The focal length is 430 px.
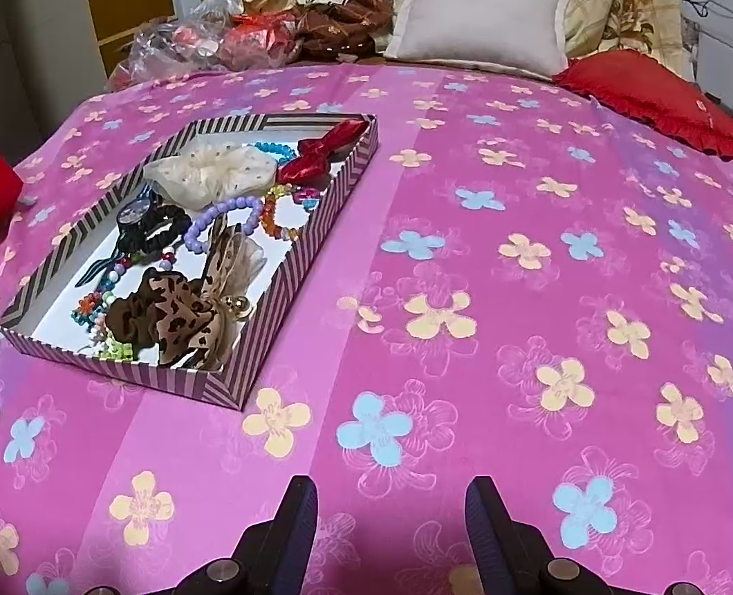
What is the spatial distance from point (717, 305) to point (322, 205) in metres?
0.333

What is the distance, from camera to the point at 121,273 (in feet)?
1.016

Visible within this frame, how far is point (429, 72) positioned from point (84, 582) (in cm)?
81.2

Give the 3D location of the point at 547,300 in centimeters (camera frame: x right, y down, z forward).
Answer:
(12.3, -0.1, 27.4)

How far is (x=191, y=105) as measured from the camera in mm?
632

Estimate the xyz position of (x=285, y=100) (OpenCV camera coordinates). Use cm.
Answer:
(-12.1, -30.0, 58.5)

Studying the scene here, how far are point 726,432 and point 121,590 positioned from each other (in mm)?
369

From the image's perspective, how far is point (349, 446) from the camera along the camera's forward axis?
0.672ft

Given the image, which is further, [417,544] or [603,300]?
[603,300]

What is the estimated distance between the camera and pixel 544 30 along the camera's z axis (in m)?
0.801

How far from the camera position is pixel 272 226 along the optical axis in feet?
1.073

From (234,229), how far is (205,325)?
0.097 meters

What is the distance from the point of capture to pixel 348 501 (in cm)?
18.4

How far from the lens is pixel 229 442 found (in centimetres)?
20.8

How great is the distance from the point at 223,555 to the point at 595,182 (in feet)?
1.516

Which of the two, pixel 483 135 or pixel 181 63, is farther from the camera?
pixel 181 63

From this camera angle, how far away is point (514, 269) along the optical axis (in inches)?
11.66

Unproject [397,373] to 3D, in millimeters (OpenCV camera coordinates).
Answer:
(18, 42, 235)

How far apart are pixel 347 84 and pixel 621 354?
57.8 cm

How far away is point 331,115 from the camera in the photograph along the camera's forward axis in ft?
1.391

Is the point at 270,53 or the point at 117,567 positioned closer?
the point at 117,567

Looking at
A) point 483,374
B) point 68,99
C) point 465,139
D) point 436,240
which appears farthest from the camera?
point 68,99

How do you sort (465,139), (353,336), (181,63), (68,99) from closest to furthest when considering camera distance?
(353,336), (465,139), (181,63), (68,99)
